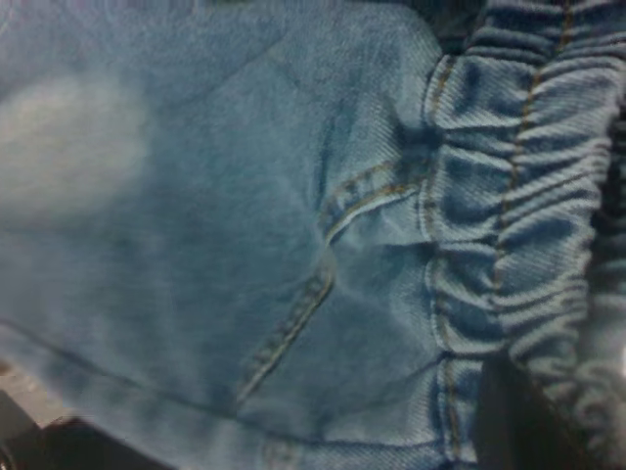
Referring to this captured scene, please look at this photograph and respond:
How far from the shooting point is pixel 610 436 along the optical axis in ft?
0.358

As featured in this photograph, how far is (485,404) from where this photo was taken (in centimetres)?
11.8

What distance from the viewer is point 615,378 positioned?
11.4cm

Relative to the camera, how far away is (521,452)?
3.50 inches
